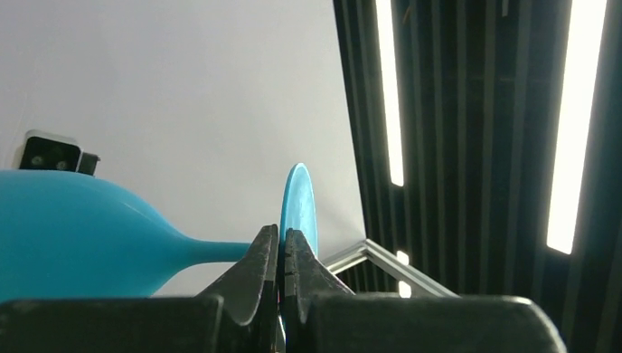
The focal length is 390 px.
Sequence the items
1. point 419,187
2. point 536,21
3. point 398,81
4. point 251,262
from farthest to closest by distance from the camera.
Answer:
point 419,187, point 398,81, point 536,21, point 251,262

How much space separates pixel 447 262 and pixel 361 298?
2.56 m

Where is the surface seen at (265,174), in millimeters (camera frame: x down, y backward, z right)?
(-4, -767, -91)

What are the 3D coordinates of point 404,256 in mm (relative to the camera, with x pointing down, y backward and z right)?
(581, -2860, 672)

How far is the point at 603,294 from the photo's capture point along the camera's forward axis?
1756mm

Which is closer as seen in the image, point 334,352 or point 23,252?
point 334,352

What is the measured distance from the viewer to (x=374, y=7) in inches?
89.24

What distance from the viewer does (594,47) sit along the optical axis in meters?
1.40

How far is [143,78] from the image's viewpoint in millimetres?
611

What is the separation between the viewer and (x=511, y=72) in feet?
5.71

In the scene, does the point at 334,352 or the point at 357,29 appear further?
the point at 357,29

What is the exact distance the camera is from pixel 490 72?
5.766ft

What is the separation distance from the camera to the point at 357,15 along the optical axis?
2.41 m

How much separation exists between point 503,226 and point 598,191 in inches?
18.92

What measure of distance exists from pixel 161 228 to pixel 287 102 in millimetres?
615

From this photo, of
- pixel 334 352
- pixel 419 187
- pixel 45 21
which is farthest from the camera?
pixel 419 187

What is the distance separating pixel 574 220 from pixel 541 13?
84.1cm

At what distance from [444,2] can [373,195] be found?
1434 mm

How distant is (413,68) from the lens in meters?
2.15

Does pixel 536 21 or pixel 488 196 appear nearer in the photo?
pixel 536 21

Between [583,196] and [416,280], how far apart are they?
1.21 m

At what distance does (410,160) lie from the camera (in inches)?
95.71

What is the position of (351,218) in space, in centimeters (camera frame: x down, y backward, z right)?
(9.8, -91.3, 9.2)
